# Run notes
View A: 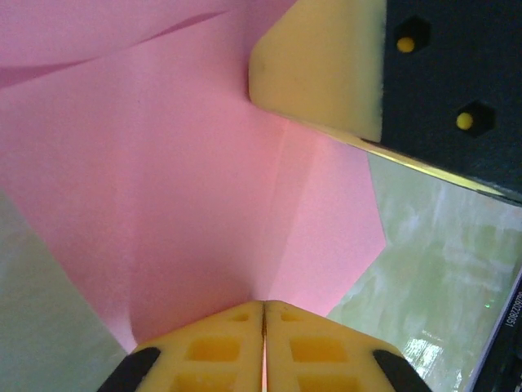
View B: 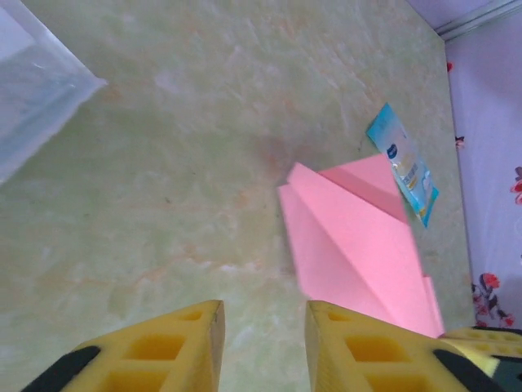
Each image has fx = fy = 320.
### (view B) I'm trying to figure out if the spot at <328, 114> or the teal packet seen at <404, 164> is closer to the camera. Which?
the spot at <328, 114>

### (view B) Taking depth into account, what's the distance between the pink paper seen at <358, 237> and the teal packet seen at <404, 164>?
25.1cm

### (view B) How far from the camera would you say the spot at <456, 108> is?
70.0cm

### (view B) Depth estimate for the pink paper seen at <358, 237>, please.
24.4cm

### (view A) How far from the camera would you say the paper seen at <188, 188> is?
7.8cm

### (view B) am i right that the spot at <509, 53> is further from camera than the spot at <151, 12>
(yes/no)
yes

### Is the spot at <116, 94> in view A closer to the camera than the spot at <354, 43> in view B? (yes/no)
yes

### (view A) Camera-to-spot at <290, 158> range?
9.8cm

